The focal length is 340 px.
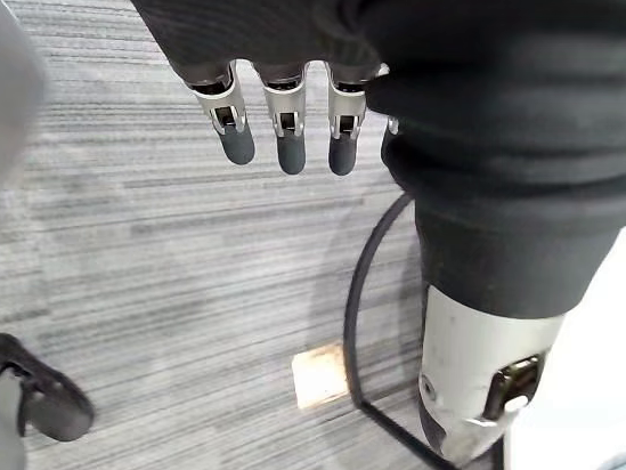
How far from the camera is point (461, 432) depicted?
0.312ft

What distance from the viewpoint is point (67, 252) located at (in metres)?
0.50

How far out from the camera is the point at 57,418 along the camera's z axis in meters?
0.47

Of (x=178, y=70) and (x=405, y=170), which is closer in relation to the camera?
(x=405, y=170)

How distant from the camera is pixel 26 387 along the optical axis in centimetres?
44.1

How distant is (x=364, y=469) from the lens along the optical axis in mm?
706

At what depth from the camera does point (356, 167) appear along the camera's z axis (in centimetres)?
68.5

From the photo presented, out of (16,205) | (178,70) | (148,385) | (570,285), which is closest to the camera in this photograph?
(570,285)

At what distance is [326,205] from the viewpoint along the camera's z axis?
66.1cm

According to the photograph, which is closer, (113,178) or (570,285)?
(570,285)

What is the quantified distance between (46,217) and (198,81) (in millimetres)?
497

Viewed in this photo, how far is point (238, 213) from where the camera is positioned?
595 millimetres

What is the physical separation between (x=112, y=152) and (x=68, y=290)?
0.21 meters

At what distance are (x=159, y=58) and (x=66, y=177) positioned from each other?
221 mm

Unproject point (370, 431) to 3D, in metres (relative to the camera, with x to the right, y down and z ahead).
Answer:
(0.122, 0.420, 0.711)

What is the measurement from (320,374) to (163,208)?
16.32 inches

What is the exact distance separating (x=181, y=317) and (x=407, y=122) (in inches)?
22.24

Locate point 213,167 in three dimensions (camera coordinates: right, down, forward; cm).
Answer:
(-16.2, -11.0, 57.9)

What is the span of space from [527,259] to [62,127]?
0.60 m

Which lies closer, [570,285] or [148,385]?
[570,285]

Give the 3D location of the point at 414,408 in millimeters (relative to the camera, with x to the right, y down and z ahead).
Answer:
(234, 401, 766)

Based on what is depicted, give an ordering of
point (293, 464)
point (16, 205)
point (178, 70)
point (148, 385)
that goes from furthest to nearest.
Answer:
point (293, 464), point (148, 385), point (16, 205), point (178, 70)

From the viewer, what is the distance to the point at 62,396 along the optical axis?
1.551 ft
